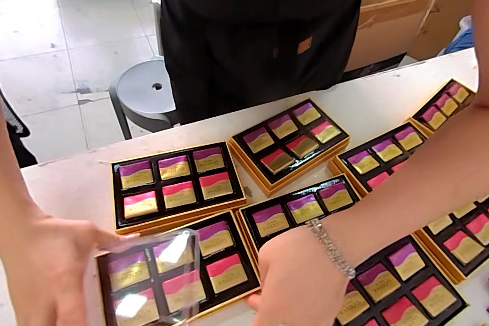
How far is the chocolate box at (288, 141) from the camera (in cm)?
41.9
